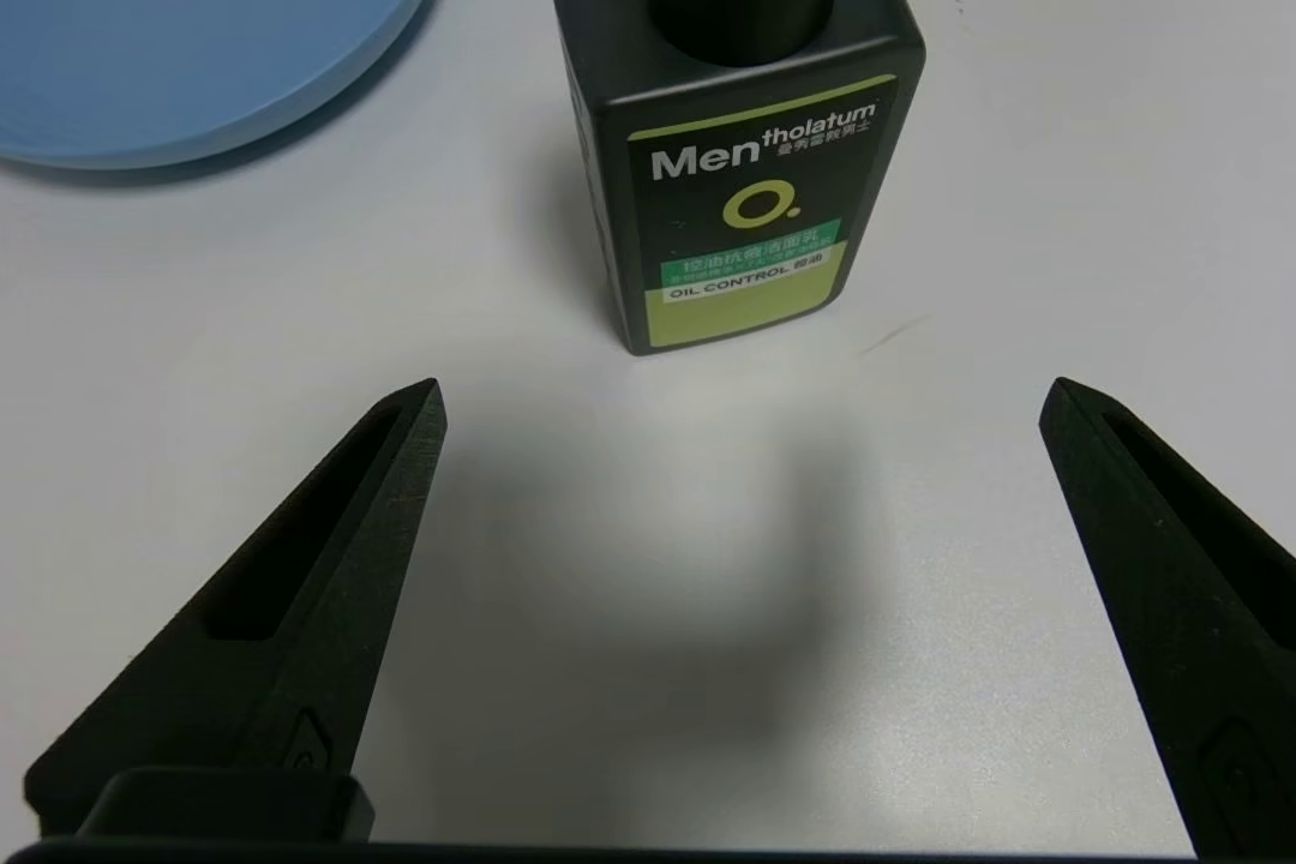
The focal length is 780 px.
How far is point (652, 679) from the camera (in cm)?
19.6
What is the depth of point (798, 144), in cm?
14.9
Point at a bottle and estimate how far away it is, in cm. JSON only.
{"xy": [739, 94], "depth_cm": 13.3}
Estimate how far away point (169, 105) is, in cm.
25.7
